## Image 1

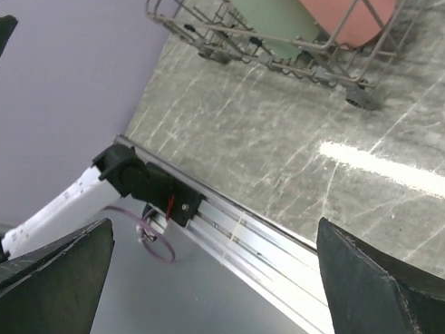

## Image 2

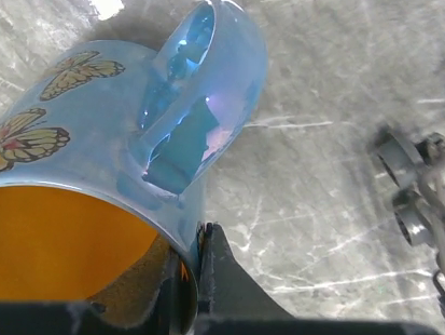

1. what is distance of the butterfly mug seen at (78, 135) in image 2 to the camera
112 mm.
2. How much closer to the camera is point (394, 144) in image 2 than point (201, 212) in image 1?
395 mm.
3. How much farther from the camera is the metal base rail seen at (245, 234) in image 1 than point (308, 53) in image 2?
321 mm.
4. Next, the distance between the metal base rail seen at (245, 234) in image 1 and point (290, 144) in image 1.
155 mm.
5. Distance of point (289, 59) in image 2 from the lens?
226 mm.
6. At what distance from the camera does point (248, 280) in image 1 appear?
516 mm.
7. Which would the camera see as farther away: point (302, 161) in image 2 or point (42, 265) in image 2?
Point (302, 161) in image 2.
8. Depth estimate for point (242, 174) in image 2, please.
258 mm.
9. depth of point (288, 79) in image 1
583 mm.
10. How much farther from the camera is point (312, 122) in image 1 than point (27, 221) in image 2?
372 mm.
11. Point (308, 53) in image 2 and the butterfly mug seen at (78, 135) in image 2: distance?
150 mm.
